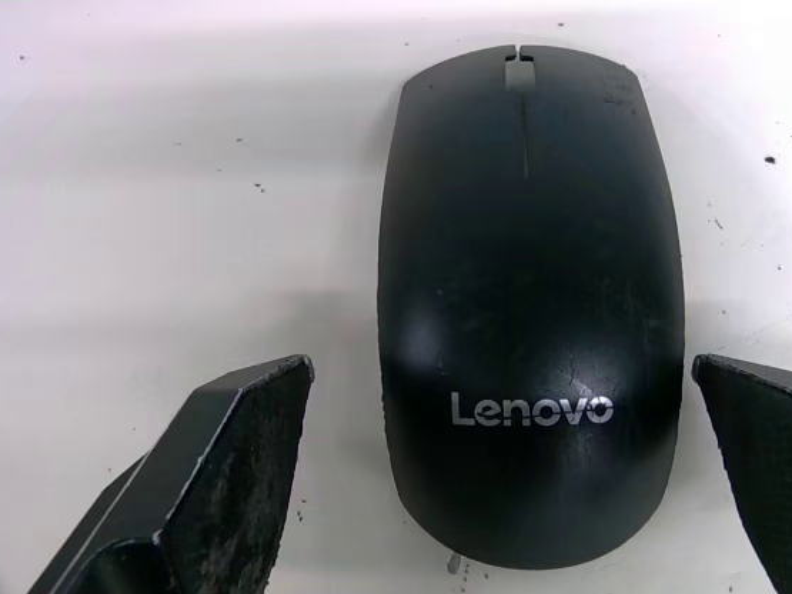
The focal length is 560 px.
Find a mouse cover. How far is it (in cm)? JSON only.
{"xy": [530, 279], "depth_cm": 9.3}
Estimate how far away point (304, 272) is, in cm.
12.2
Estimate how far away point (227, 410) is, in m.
0.07
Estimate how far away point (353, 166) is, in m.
0.13
